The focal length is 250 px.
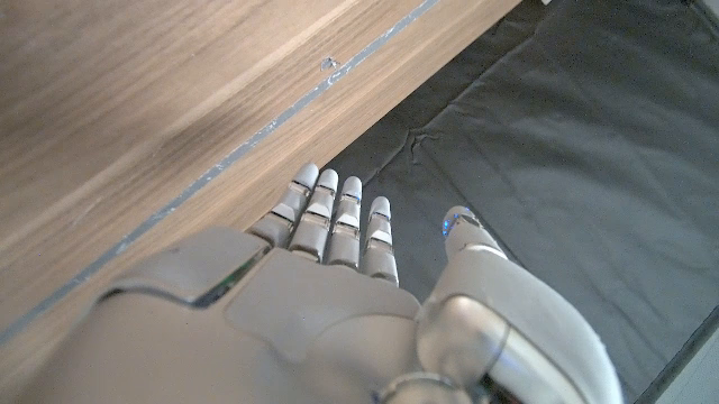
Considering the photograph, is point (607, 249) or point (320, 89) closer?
point (320, 89)

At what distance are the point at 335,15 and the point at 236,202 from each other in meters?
0.259

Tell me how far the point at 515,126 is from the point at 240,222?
628 millimetres

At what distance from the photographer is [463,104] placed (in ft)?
1.949

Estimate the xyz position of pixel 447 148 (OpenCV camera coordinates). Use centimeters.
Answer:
(19.4, -13.3, 57.7)

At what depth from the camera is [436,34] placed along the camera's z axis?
398 millimetres

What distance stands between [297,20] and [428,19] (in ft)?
0.762

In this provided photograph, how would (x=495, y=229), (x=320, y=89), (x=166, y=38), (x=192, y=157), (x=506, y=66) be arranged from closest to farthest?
(x=166, y=38) < (x=192, y=157) < (x=320, y=89) < (x=495, y=229) < (x=506, y=66)

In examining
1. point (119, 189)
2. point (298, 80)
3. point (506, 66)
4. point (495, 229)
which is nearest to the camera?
point (119, 189)

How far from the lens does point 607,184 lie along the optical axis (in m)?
0.583

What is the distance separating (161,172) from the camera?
0.663 ft

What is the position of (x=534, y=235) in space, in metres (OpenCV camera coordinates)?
(0.383, 0.050, 0.562)

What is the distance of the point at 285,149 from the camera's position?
1.097 ft

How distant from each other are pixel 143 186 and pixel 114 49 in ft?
0.381

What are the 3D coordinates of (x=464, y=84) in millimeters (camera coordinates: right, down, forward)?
(243, -282, 602)

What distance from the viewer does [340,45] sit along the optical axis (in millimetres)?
240

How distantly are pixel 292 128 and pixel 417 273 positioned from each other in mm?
381

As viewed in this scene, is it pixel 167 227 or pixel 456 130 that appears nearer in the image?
pixel 167 227

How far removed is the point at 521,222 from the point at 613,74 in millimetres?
439

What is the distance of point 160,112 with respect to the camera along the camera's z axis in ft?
0.523

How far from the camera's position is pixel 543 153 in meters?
0.585

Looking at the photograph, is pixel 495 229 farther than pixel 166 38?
Yes

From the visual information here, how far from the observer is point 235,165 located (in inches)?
10.85
